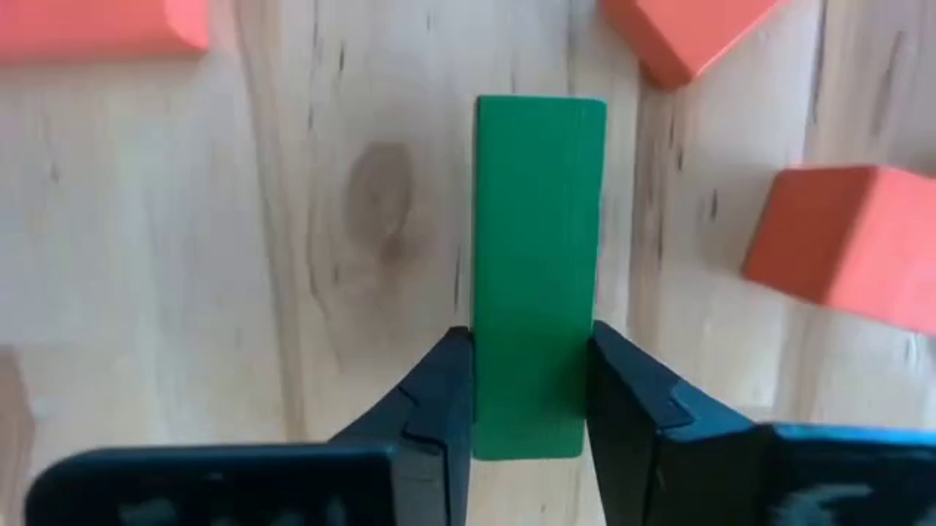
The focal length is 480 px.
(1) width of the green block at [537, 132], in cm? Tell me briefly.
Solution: The green block at [537, 132] has a width of 2.5cm.
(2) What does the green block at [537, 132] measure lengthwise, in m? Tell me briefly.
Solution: The object referred to as the green block at [537, 132] is roughly 0.076m long.
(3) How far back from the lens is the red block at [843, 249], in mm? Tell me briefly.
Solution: The red block at [843, 249] is at a depth of 101mm.
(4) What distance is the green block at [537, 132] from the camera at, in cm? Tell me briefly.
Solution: The green block at [537, 132] has a depth from the camera of 9.4cm.
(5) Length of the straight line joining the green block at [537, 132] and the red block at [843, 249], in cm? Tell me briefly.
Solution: As the crow flies, the green block at [537, 132] to the red block at [843, 249] is 7.1cm.
